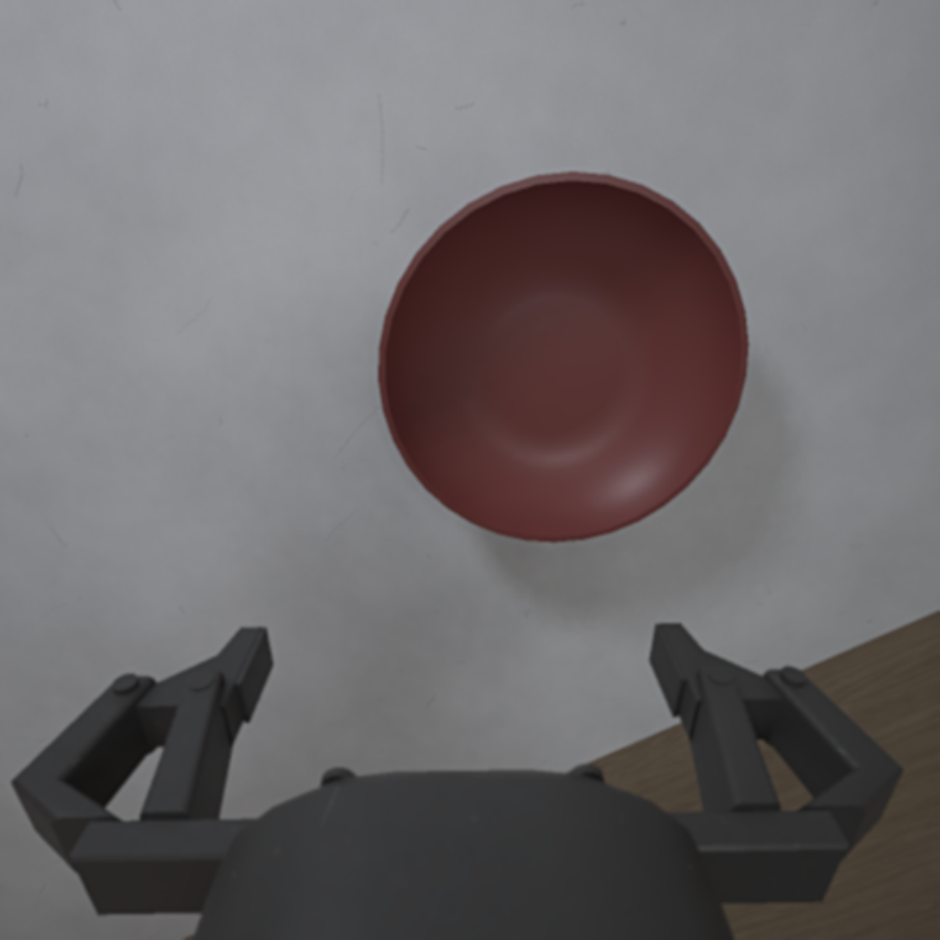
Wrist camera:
For the fingertips to be even with the bowl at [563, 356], the arm must advance 15.8 cm.
The left/right displacement of the bowl relative to the tool tip is 4.9 cm right.
Getting the fingertips onto the point at [106, 170] requires moving 15.2 cm left, 11.1 cm up and 17.0 cm forward.
